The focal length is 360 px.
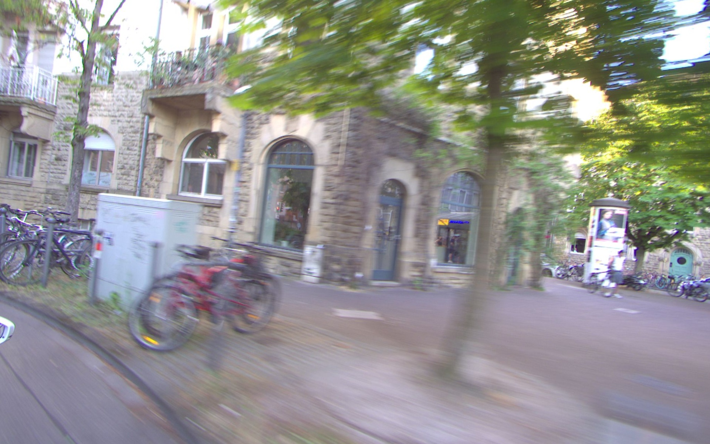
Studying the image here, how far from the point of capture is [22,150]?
14.4 meters

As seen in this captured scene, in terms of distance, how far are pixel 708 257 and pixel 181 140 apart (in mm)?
34903

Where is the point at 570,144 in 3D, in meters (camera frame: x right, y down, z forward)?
(1.80, -0.71, 3.07)

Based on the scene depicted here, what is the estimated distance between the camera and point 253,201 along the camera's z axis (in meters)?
9.88

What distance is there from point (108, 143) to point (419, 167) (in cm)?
1086

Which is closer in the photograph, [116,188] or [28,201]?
[116,188]

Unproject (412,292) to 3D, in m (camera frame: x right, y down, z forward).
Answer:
(1.41, 1.48, 9.19)

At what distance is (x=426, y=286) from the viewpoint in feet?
33.1

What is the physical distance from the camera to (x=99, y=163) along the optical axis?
12.9 m

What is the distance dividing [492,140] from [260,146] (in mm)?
7724

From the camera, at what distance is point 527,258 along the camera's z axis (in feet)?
36.0

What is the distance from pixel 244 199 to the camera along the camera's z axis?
10.0 m

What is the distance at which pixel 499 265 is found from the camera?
343 cm

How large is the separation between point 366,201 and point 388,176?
101 cm

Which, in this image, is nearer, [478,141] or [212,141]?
[478,141]

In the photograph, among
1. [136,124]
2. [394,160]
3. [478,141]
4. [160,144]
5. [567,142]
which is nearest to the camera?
[567,142]

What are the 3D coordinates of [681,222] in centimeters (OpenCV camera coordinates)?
(1524, -41, 1711)

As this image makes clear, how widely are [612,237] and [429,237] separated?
11443 millimetres

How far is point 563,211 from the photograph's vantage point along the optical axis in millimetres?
12922

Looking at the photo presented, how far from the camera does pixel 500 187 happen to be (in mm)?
3378

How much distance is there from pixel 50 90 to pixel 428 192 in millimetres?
14267

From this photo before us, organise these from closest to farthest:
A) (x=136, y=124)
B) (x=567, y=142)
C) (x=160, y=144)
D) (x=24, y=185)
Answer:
(x=567, y=142)
(x=160, y=144)
(x=136, y=124)
(x=24, y=185)

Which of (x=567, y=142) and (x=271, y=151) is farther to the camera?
(x=271, y=151)
